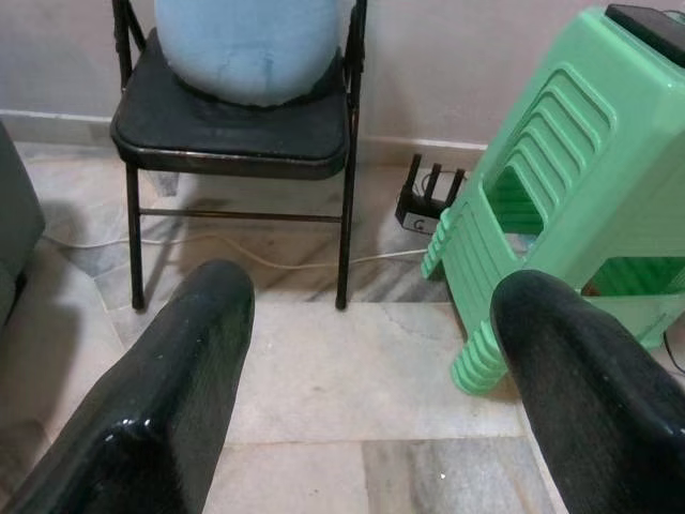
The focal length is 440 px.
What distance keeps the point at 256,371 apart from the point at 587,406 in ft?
2.61

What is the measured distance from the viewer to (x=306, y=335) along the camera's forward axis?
0.87 m

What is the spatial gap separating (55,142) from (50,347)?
1.927 ft

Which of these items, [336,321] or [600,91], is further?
[336,321]

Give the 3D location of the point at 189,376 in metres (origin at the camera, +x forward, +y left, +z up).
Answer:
(0.064, 0.023, -0.017)

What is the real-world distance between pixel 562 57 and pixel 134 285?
815mm

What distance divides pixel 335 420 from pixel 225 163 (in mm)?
477

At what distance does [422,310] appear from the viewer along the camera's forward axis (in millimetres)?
945

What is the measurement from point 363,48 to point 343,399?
0.65m

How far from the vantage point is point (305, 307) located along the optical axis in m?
0.91

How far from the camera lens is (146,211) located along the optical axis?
2.693 feet

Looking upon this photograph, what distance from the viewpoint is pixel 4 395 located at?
742 mm

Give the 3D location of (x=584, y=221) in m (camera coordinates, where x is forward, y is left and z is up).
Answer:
(0.548, -0.299, 0.046)

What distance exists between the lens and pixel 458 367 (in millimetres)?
831

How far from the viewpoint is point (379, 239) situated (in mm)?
1059

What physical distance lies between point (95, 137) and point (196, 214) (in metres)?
0.49

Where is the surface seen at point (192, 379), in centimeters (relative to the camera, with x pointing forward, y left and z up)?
(6.4, 2.3, -1.8)

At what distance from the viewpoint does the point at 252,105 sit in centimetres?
73.4

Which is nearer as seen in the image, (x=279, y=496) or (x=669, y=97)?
(x=669, y=97)

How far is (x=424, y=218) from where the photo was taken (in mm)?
1049

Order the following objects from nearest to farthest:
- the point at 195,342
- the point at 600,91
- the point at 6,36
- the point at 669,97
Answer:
1. the point at 195,342
2. the point at 669,97
3. the point at 600,91
4. the point at 6,36

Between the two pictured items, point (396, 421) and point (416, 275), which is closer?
point (396, 421)

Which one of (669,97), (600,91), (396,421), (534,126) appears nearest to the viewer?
(669,97)
